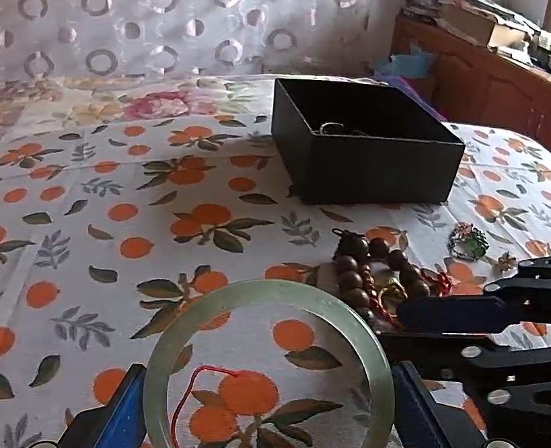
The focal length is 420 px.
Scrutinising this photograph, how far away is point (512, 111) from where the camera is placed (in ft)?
4.823

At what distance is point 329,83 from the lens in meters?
0.375

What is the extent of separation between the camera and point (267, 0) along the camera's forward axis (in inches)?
75.71

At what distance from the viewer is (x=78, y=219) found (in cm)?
26.8

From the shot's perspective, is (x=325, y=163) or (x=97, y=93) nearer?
(x=325, y=163)

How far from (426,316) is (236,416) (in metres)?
0.101

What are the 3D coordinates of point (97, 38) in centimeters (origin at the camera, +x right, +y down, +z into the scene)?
(-88.1, -95.1, 178.9)

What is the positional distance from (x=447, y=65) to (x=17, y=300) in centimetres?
207.4

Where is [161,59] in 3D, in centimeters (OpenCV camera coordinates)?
(-58.3, -85.9, 196.4)

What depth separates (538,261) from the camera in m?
0.179

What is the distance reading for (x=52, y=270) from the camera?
0.740 ft

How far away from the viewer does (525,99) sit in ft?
4.563

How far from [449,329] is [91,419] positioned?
0.532 feet

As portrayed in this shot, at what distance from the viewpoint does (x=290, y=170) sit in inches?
13.02

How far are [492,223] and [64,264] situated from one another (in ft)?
1.065

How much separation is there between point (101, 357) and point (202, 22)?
81.39 inches

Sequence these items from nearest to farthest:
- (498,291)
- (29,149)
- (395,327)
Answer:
1. (498,291)
2. (395,327)
3. (29,149)

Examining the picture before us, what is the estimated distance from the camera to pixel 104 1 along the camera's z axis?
5.533ft

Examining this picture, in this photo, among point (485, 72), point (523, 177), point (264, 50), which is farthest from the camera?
point (264, 50)

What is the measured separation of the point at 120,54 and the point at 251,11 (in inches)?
27.61

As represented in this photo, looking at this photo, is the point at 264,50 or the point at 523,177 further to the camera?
the point at 264,50

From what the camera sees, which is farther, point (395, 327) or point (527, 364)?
point (395, 327)

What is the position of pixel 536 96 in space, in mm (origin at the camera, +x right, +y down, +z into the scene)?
(1016, -524, 1335)
